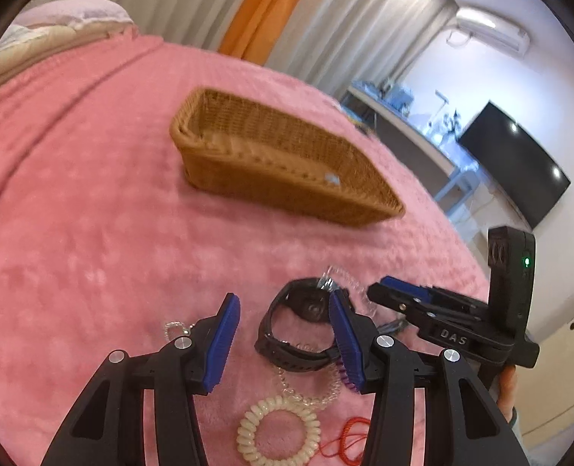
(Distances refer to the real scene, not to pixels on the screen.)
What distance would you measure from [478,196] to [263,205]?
1939mm

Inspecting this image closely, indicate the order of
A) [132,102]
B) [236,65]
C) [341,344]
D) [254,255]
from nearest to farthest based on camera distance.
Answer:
1. [341,344]
2. [254,255]
3. [132,102]
4. [236,65]

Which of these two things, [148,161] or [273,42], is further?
[273,42]

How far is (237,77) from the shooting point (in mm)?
644

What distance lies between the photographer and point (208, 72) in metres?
0.56

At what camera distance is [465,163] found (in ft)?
4.75

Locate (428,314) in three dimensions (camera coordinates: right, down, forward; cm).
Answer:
(10.6, 6.0, 14.4)

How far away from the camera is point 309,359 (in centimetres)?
12.2

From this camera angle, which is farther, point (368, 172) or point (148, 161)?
point (368, 172)

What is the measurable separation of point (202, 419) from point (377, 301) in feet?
0.56

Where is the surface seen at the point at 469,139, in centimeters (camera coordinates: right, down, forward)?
(149.1, -78.3, 135.7)

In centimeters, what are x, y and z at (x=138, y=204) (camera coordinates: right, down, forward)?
(-12.6, -2.5, 16.8)

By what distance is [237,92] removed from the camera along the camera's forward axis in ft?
1.65

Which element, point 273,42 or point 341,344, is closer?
point 341,344

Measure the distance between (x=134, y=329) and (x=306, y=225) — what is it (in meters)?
0.20

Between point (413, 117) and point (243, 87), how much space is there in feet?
6.71

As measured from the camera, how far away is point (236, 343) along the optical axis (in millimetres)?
136

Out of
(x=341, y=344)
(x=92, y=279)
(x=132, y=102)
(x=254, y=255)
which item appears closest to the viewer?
(x=341, y=344)

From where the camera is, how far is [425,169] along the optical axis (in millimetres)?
1527

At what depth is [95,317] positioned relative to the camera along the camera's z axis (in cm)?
9.8

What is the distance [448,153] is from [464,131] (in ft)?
0.90

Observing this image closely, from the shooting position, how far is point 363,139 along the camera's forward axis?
791 mm

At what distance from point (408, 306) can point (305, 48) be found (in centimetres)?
216.4
